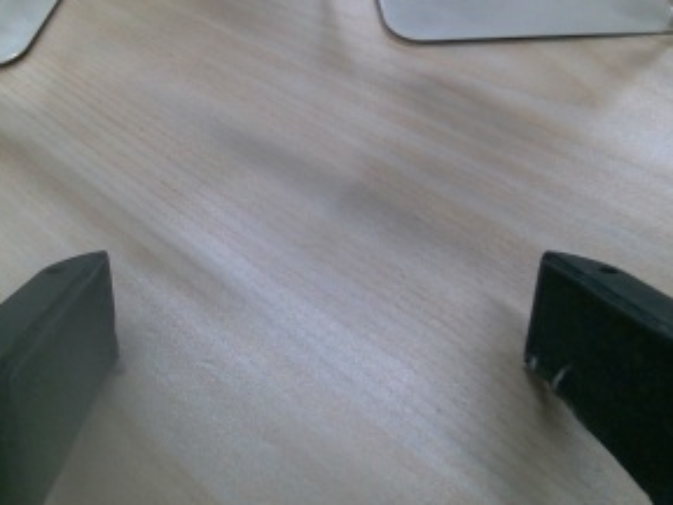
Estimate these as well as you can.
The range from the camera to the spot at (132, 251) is 0.109 metres.
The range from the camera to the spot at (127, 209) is 0.114 metres.
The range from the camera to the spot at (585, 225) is 0.124 metres.
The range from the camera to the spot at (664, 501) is 0.068 metres.
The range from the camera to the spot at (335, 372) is 0.101 metres.
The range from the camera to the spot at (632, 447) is 0.073 metres.
